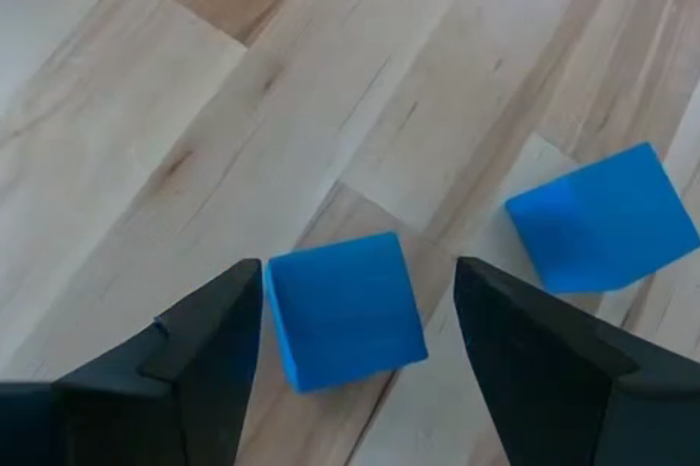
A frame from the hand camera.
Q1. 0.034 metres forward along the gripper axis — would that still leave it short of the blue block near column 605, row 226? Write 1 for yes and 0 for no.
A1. 0

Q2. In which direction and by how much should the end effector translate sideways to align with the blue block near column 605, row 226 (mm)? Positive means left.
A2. -61

